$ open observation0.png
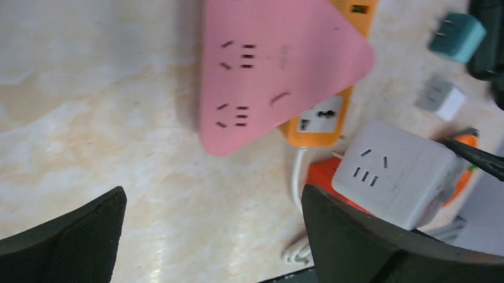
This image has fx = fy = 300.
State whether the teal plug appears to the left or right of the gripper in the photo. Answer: right
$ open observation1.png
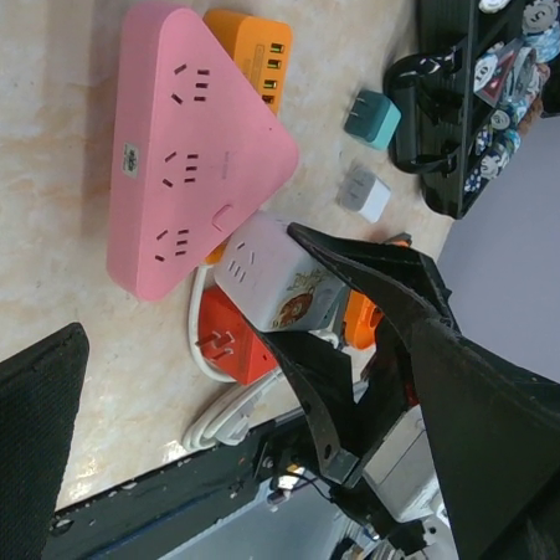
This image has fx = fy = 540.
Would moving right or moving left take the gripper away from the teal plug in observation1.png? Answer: left
